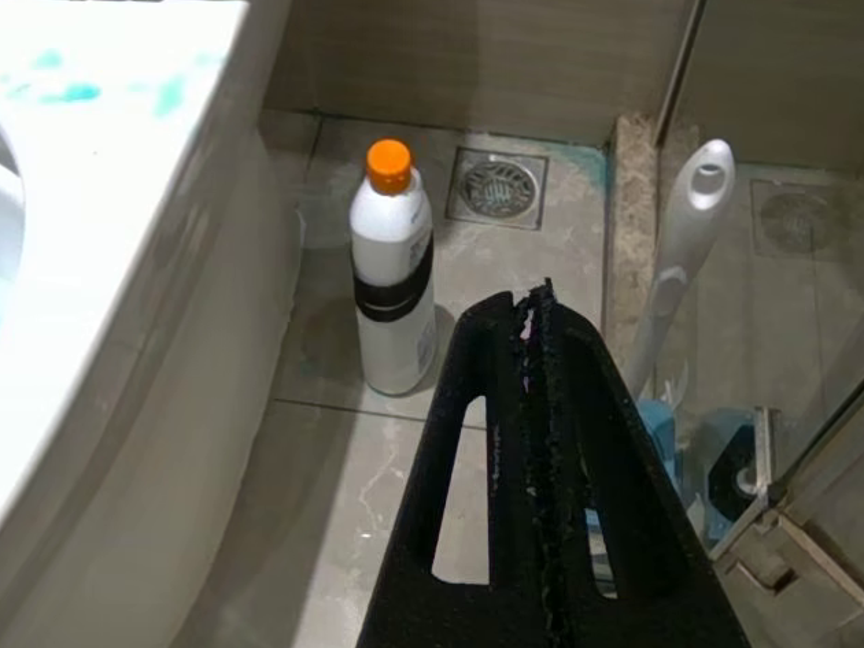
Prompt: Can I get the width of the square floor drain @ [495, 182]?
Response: 100 millimeters

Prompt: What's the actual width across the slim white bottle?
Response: 60 millimeters

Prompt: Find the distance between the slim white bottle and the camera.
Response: 636 millimeters

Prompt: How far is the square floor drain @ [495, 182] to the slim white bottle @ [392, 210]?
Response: 362 millimeters

